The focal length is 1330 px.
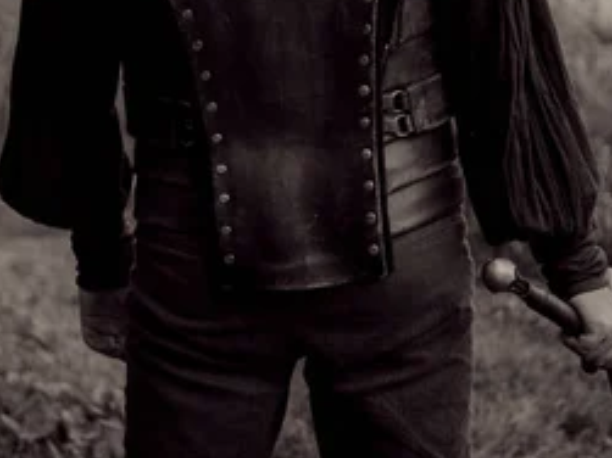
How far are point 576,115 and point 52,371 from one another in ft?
9.04

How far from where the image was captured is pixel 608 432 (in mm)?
4086

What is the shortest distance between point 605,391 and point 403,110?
2.73 metres

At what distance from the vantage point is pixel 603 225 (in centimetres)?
521

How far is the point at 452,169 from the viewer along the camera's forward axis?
1.98 meters

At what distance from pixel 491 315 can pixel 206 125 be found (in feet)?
11.3

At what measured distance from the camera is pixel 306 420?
3928 mm

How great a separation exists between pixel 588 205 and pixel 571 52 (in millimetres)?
4801

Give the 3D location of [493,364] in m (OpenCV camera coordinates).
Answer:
(0.64, 0.46, 4.56)

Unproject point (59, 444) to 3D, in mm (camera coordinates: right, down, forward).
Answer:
(-693, 605, 3794)

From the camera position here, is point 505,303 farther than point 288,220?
Yes

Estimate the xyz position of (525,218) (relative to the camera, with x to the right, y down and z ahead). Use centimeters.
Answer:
(32, -2, 195)

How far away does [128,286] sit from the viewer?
2.15m

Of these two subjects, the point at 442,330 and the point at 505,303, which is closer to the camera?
the point at 442,330

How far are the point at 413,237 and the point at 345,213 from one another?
0.12 m

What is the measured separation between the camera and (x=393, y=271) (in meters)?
1.87

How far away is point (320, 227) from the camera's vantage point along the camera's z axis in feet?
6.06

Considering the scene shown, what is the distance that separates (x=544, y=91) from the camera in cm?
197

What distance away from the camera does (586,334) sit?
2022mm

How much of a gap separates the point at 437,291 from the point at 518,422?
2192mm
